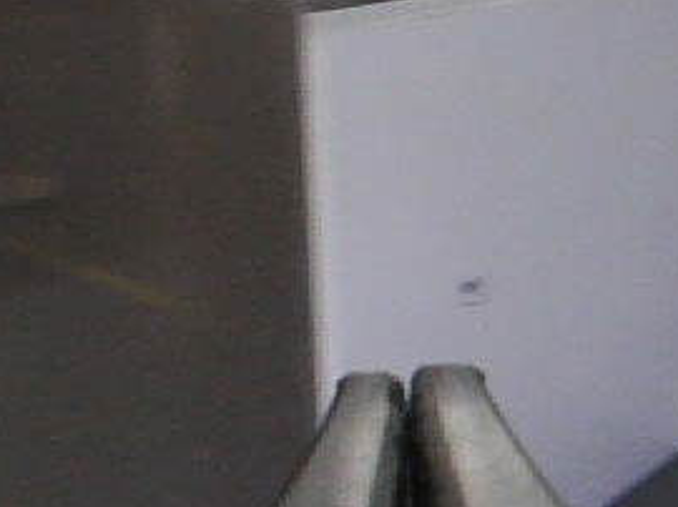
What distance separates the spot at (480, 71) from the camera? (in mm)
1415 mm.
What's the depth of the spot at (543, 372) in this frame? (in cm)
169.1 cm.
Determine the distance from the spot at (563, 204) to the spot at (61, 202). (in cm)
77.4 cm.
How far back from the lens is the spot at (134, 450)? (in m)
1.127 m.
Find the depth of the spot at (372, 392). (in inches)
4.5 in.
